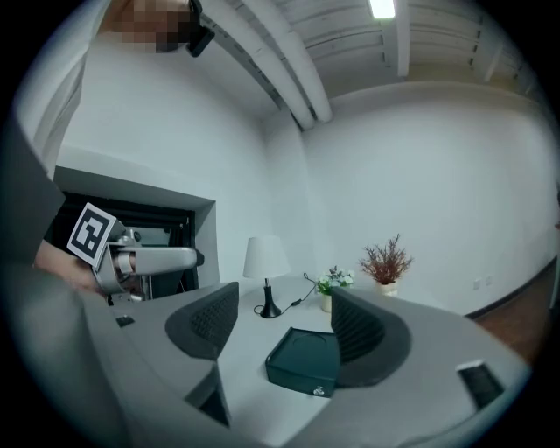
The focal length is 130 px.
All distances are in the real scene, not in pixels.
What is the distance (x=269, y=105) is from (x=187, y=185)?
1.356 meters

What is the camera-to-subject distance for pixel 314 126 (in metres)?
1.302

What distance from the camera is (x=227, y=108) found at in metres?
0.926

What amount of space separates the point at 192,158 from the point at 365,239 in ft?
4.508

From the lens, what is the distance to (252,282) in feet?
2.824

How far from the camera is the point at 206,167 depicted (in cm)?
69.6

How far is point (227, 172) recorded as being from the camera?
0.845m

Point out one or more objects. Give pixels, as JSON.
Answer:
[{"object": "box", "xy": [303, 359]}]

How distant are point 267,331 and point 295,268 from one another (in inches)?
27.40

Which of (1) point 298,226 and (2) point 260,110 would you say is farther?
(2) point 260,110

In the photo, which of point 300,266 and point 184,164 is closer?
point 184,164

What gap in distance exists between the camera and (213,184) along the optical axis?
28.62 inches

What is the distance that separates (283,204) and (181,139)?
90.3 cm

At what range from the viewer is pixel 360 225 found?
1.035m

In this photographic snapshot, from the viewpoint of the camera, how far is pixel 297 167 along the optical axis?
1.148 metres

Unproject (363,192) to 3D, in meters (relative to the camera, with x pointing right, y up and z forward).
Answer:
(0.719, 0.257, 1.029)

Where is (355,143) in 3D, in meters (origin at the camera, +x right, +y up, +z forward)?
(0.719, 0.752, 1.067)
